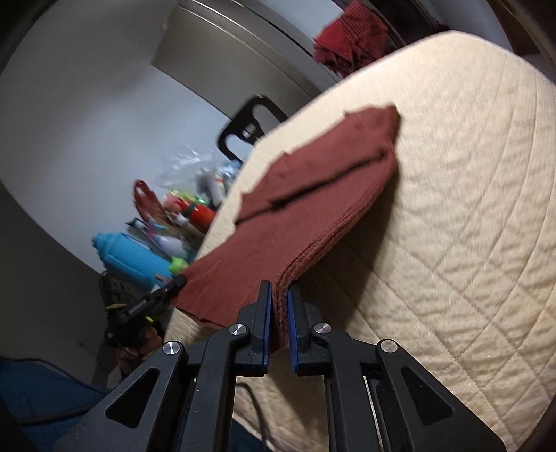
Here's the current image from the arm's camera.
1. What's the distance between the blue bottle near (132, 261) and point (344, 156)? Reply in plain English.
About 0.725 metres.
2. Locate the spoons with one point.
I'd need a view that shows the spoons, and this one doesn't.
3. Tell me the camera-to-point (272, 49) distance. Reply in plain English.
Maybe 0.866 metres.
